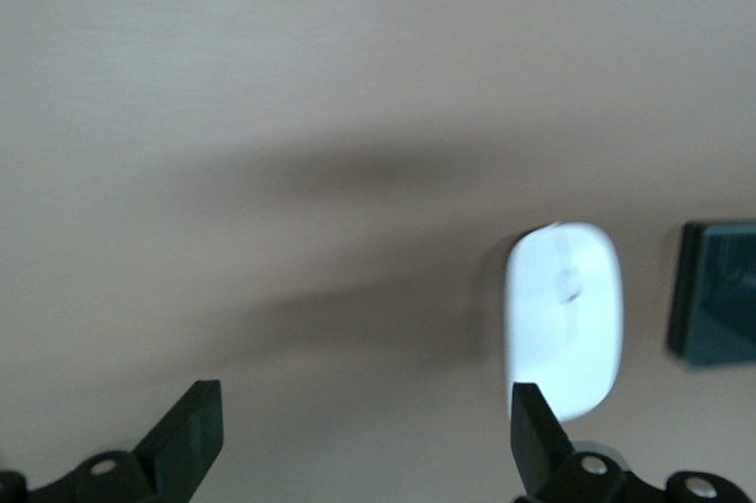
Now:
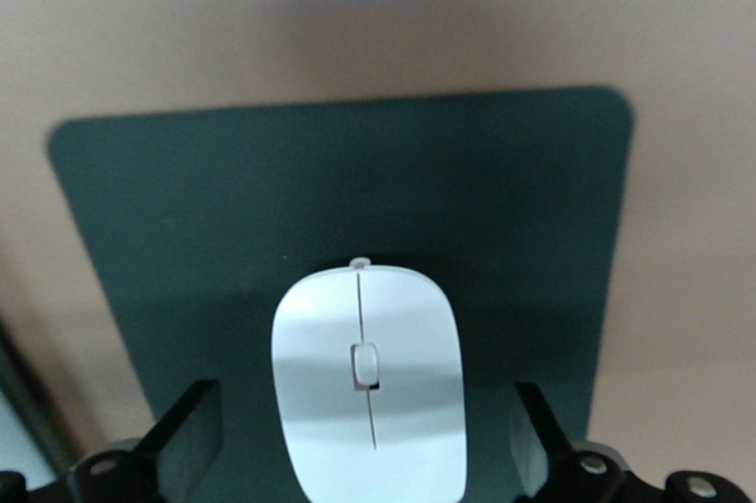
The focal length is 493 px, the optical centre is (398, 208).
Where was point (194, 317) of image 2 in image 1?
out of view
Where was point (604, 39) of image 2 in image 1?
out of view
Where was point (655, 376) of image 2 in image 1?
[17, 387]
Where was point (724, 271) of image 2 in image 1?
[22, 292]
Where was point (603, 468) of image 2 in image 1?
on the gripper
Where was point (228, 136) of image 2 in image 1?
out of view
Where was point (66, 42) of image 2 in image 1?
out of view
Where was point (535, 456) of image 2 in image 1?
on the gripper
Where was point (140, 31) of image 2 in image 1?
out of view
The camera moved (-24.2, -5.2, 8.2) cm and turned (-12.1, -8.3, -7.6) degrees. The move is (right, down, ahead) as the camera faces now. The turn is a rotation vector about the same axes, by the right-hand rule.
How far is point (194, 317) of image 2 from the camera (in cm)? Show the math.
Same point in image 1: out of view, so can't triangulate
Estimated depth ≈ 16.5 cm
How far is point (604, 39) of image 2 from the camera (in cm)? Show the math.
Same point in image 1: out of view, so can't triangulate
Estimated depth ≈ 12.7 cm
